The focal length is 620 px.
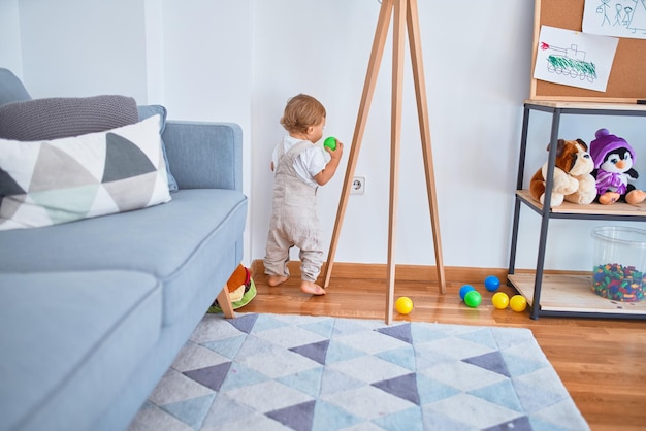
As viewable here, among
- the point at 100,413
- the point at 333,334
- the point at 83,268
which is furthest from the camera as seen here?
the point at 333,334

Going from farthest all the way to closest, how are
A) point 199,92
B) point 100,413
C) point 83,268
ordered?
point 199,92, point 83,268, point 100,413

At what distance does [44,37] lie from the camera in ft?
7.75

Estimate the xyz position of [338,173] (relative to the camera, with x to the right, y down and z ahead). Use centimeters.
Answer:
(7, -19, 276)

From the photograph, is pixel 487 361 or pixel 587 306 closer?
pixel 487 361

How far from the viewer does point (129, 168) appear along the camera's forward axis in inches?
70.2

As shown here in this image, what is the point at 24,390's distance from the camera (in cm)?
86

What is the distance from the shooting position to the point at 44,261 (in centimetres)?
135

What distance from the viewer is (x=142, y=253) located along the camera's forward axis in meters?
1.41

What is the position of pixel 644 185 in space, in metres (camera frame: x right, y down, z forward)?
(1.41, -0.13, 2.71)

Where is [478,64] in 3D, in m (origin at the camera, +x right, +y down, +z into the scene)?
(0.66, -0.64, 2.64)

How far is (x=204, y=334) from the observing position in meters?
2.15

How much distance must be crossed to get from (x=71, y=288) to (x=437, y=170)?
1879mm

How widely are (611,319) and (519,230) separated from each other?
1.81ft

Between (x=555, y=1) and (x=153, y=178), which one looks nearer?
(x=153, y=178)

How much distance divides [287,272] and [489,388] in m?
1.14

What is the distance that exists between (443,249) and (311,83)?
0.95 m

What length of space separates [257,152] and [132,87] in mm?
610

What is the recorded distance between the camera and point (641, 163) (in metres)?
2.70

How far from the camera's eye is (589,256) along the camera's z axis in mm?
2807

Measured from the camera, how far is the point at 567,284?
2682 millimetres

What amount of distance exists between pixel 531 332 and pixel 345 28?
1.44 metres

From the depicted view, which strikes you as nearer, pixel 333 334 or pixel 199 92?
pixel 333 334
